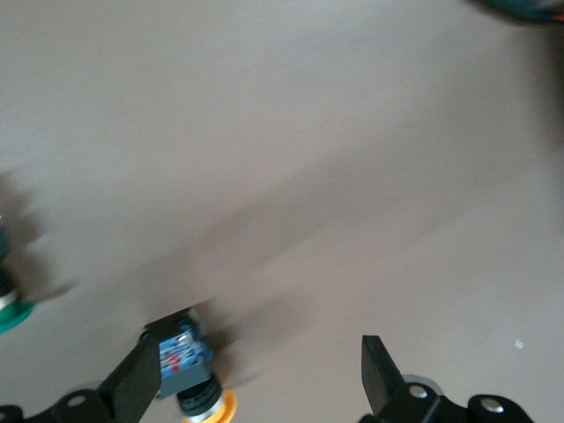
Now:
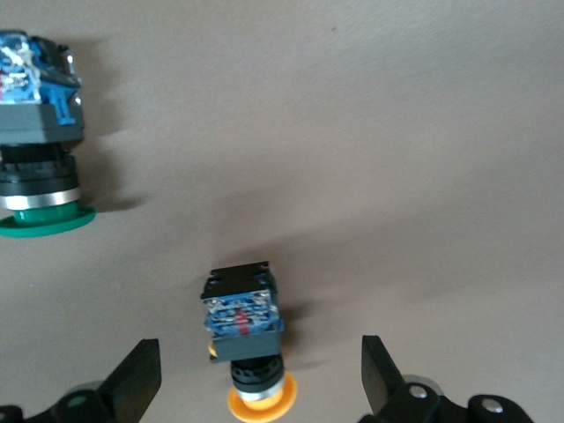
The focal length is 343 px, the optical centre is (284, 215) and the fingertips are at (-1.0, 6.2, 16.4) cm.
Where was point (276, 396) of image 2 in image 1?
[219, 411]
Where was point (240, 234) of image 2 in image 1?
[160, 292]
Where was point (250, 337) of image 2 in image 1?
[182, 372]
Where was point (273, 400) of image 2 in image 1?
[217, 415]
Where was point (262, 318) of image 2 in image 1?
[188, 355]
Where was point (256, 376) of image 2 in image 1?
[197, 401]
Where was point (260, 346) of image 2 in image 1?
[193, 377]
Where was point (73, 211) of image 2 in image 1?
[14, 310]
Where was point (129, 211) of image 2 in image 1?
[63, 296]
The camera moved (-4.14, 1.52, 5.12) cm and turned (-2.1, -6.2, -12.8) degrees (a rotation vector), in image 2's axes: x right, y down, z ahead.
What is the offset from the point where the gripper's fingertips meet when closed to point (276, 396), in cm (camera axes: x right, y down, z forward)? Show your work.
Match in image 1: (219, 411)
Lens distortion: small
Corrected for the turn = (219, 411) rotated by (2.1, 6.2, 12.8) degrees = (219, 377)
Shift in x = 219 - 276 = -57 px
Pixels from centre = 219 - 284 = -65 px
Depth = (focal length * move right - pixels from centre * move ahead) / shift = (343 * (-4.14) - (-65) * 5.12) / (-57) = (-1420.02 - (-332.8)) / (-57) = -1087.22 / (-57) = 19.1 cm
Right of the camera = (x - centre x) * depth / focal length = (276 - 284) * 19.1 / 343 = -0.4 cm
Down from the camera = (y - centre y) * depth / focal length = (396 - 215) * 19.1 / 343 = 10.1 cm
From the fingertips = (right, down, depth) - fingertips = (-0.4, 10.1, 19.1) - (-1.0, 6.2, 16.4) = (0.6, 3.9, 2.7) cm
Is that point where the fingertips would close? no
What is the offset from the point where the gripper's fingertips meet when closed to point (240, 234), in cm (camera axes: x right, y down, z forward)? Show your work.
Match in image 1: (160, 292)
Lens distortion: small
Corrected for the turn = (160, 292) rotated by (2.1, 6.2, 12.8) degrees = (189, 253)
Shift in x = 189 - 240 = -51 px
Pixels from centre = 189 - 284 = -95 px
Depth = (focal length * move right - pixels from centre * move ahead) / shift = (343 * (-4.14) - (-95) * 5.12) / (-51) = (-1420.02 - (-486.4)) / (-51) = -933.62 / (-51) = 18.3 cm
Right of the camera = (x - centre x) * depth / focal length = (240 - 284) * 18.3 / 343 = -2.3 cm
Down from the camera = (y - centre y) * depth / focal length = (234 - 215) * 18.3 / 343 = 1.0 cm
From the fingertips = (right, down, depth) - fingertips = (-2.3, 1.0, 18.3) - (-1.0, 6.2, 16.4) = (-1.3, -5.2, 1.9) cm
Is that point where the fingertips would close? no
